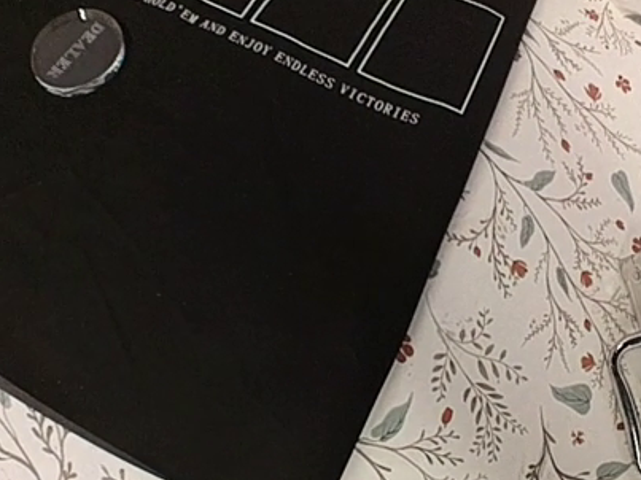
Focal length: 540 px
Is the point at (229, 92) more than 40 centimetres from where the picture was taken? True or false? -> False
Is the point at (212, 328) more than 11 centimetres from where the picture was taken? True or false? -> True
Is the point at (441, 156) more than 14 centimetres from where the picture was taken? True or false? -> True
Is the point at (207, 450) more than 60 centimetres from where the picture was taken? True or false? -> False
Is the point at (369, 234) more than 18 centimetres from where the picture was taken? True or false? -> True
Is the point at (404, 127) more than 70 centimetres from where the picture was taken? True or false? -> False
